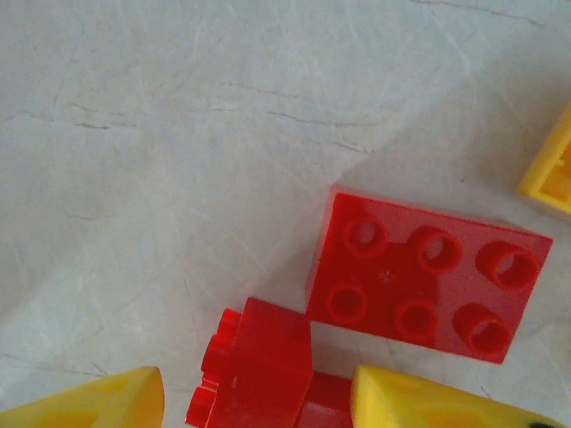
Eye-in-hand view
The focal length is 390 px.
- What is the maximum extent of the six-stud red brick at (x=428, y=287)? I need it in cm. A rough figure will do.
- 5cm
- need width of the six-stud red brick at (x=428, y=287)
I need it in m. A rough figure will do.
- 0.03m
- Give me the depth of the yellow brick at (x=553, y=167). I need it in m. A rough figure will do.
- 0.08m
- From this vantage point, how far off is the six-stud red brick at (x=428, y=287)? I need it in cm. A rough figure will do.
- 9cm
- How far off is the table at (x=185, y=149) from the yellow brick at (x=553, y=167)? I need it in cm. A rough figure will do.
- 8cm
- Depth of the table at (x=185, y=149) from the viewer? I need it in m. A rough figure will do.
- 0.11m
